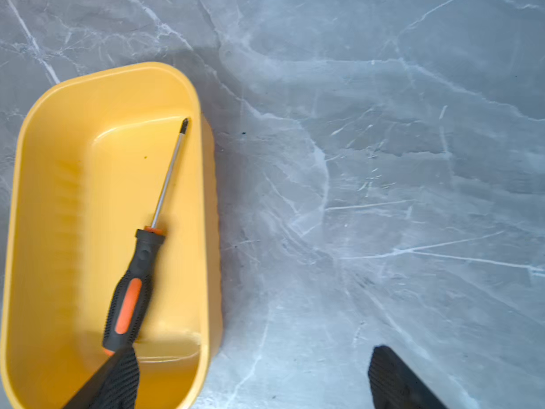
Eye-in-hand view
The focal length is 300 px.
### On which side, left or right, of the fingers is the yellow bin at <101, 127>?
left

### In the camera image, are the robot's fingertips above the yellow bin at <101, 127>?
nope

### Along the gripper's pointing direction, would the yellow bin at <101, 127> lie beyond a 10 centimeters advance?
yep

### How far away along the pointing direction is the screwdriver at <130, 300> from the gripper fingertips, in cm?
11.8 centimeters

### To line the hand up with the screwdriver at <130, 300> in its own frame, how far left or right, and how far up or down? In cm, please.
10.2 centimeters to the left, then 9.5 centimeters down

